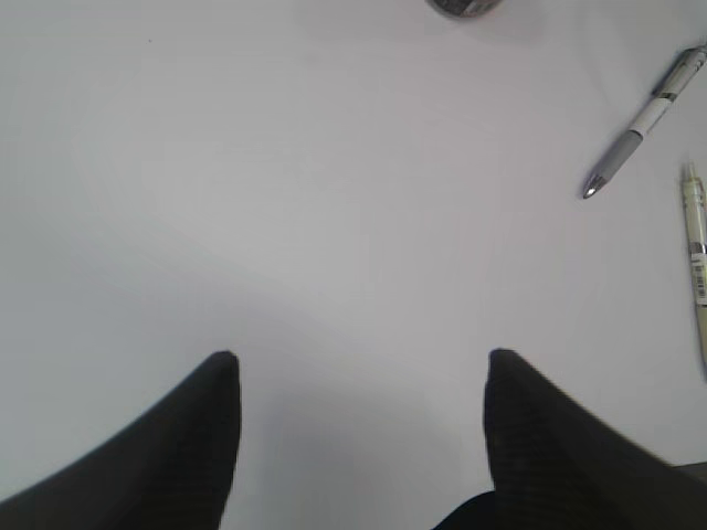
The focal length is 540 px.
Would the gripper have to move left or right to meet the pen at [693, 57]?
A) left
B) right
B
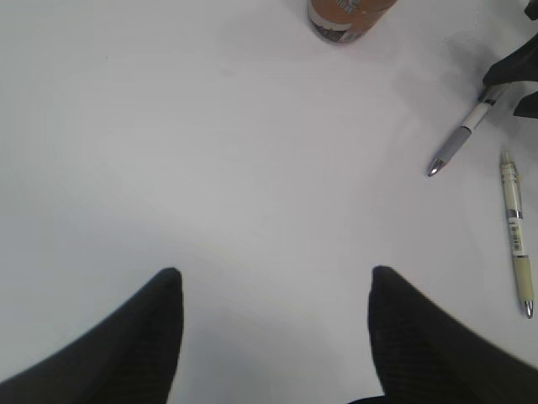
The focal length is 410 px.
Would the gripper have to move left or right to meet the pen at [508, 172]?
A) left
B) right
B
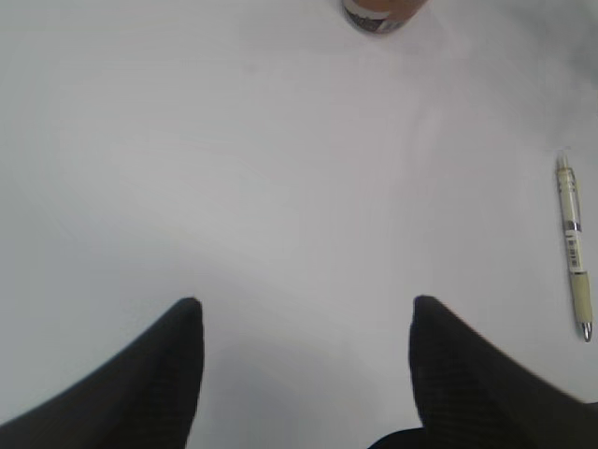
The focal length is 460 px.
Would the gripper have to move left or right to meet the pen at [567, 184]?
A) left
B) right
B
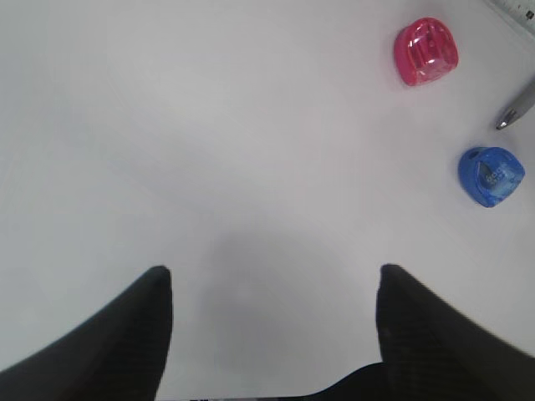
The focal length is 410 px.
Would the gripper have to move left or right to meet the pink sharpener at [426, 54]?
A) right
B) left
A
